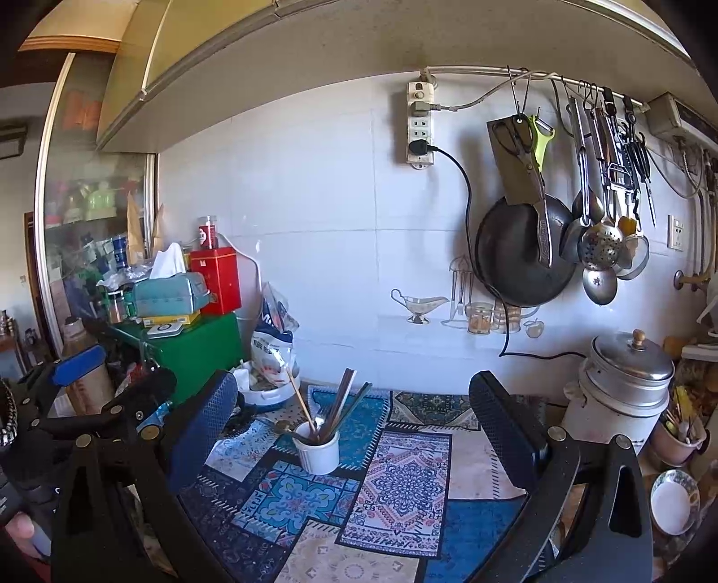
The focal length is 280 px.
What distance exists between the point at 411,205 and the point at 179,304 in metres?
0.616

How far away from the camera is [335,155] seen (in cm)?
59.3

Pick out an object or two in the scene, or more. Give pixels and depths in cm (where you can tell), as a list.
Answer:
- pan (520, 256): 44.1 cm
- small bowl (673, 502)
- white ribbed cup (316, 455): 46.2 cm
- lidded metal pot (624, 385)

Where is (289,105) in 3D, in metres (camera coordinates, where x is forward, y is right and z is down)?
(0.592, -0.163, -0.504)

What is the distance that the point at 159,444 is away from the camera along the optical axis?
0.064 meters

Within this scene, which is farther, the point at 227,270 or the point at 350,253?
the point at 227,270

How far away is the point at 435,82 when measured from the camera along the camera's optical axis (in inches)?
17.85

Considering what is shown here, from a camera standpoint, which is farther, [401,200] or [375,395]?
[375,395]

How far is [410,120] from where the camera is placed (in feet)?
1.577

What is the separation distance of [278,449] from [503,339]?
576 millimetres

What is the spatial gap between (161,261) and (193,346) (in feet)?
0.827

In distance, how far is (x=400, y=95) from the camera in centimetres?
49.9

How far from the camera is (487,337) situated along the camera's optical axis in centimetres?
57.8

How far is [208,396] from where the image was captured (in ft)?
0.303

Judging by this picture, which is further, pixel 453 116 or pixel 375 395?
pixel 375 395

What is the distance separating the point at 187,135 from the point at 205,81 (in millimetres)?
403

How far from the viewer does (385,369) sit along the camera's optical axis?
69.2 cm

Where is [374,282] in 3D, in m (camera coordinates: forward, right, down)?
(0.643, 0.053, -0.031)
